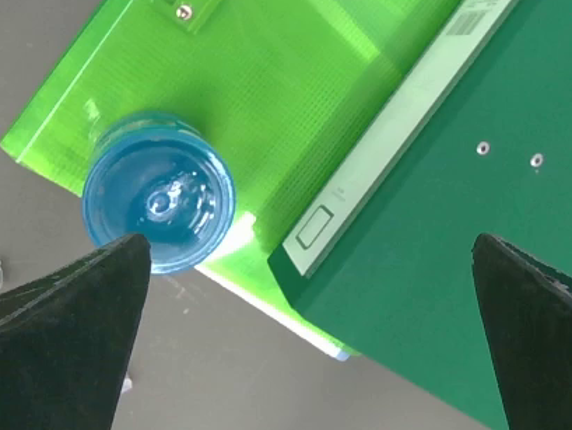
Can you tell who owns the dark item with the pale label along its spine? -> No, I can't tell from the photo who owns it.
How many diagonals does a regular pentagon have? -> A regular pentagon has five diagonals.
How far back from the lens is the round blue disc @ x=160, y=209? Answer in a sentence. -> It's roughly 239 millimeters from the lens.
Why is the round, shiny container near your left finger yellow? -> It isn't yellow; the round container near my left finger is blue.
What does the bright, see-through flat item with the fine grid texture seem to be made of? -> It seems to be made of plastic.
distance from the round blue disc @ x=160, y=209 to the light-green board @ x=295, y=14? Answer in a sentence. -> It comes to 137 millimeters.
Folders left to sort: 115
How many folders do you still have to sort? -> 115 folders.
